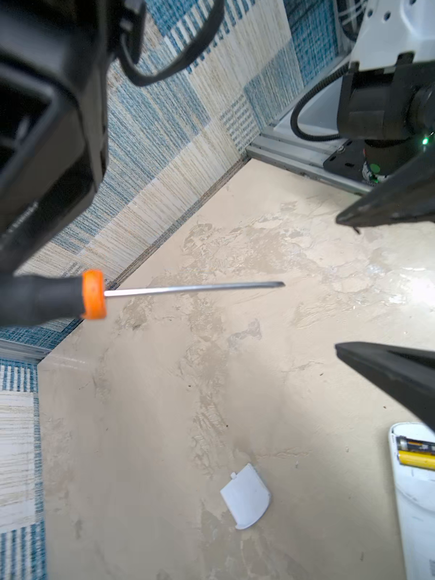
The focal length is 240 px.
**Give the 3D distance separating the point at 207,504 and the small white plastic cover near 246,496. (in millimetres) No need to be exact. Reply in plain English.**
The distance is about 52mm.

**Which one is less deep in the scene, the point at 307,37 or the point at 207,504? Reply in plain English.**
The point at 207,504 is closer to the camera.

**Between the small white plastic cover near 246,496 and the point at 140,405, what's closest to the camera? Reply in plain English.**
The small white plastic cover near 246,496 is closer.

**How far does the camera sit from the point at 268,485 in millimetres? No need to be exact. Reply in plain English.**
It's about 279mm away.

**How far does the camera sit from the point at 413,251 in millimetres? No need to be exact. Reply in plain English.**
It's roughly 309mm from the lens.

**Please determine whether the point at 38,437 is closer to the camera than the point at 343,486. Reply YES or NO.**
NO

